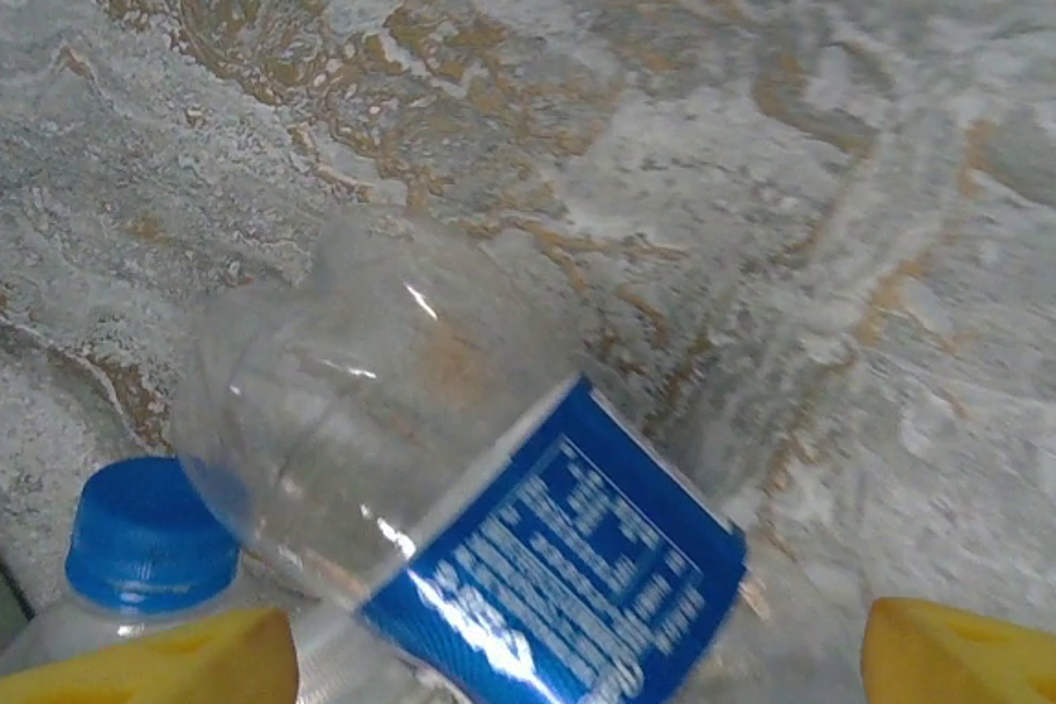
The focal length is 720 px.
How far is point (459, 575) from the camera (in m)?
0.100
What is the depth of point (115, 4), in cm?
15.6
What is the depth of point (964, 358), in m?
0.138
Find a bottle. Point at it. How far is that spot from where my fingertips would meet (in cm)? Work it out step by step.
Where the fingertips would meet: at (580, 638), depth ≈ 9.3 cm
Bottle: at (563, 618), depth ≈ 10.1 cm
Ahead = object depth - fingertip depth = 10.1 - 9.3 = 0.8 cm
Right of the fingertips ≈ -0.2 cm
Down from the fingertips ≈ 0.0 cm
Total distance = √(ahead² + right² + down²) = √(0.8² + (-0.2)² + 0.0²) = 0.8 cm
